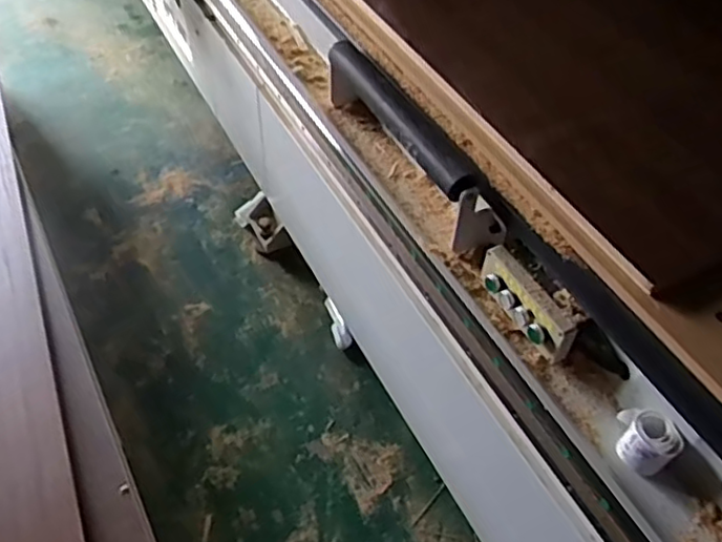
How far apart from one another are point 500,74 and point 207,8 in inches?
44.77

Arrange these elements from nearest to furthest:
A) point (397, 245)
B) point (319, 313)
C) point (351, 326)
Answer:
point (397, 245), point (351, 326), point (319, 313)

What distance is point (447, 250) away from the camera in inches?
42.26

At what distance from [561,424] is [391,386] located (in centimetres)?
73.9

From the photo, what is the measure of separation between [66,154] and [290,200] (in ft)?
3.83

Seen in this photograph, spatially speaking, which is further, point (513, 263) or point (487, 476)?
point (487, 476)

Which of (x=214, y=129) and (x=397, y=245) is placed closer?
(x=397, y=245)

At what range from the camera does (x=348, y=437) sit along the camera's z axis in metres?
1.74

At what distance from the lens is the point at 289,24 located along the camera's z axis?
1536 millimetres

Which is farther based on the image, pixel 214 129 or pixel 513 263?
pixel 214 129

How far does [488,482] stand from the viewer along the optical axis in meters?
1.27

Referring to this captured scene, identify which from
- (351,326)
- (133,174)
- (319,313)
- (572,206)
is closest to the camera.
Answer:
(572,206)

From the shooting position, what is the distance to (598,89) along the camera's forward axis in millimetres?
1032

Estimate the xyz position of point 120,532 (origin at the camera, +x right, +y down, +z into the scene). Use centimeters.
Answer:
(-38.6, 41.9, 110.7)

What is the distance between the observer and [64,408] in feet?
4.08

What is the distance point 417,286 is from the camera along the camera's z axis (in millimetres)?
1208

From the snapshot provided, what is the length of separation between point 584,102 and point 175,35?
2.01 metres

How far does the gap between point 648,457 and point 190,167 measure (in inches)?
78.93

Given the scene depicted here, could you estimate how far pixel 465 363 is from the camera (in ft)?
3.85

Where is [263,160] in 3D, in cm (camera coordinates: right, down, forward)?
(-27.8, -31.8, 195.4)

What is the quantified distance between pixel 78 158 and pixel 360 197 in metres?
1.63

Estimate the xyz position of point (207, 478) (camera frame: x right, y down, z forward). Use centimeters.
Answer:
(-36.9, 49.8, 165.0)

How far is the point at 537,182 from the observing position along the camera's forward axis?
37.65 inches
